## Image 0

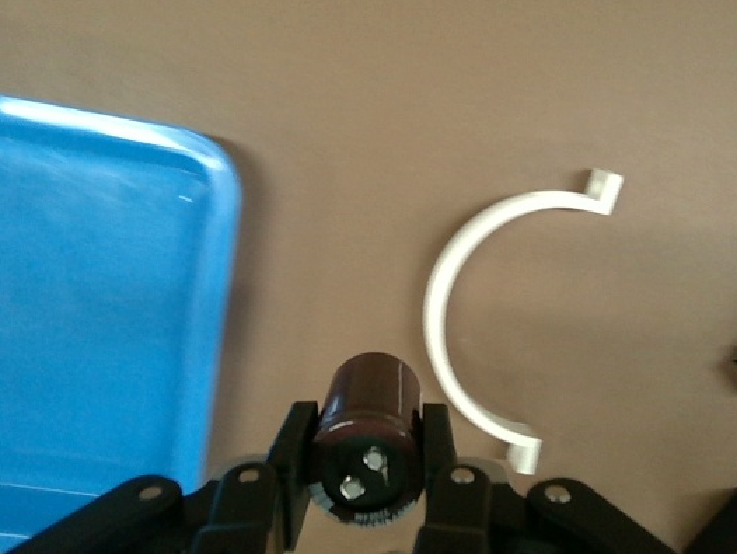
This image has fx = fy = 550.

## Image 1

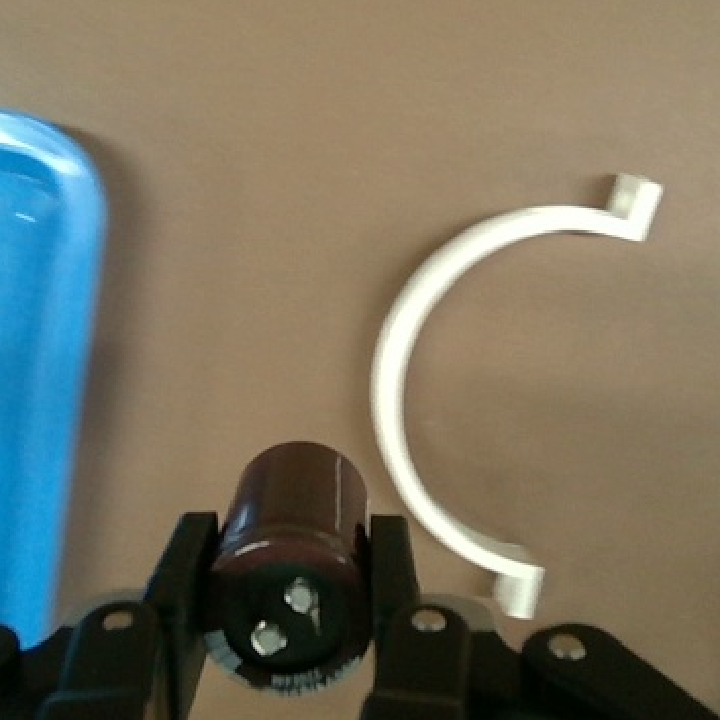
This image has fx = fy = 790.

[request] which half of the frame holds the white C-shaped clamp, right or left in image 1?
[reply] right
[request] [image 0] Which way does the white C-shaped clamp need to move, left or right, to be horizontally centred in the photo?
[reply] left
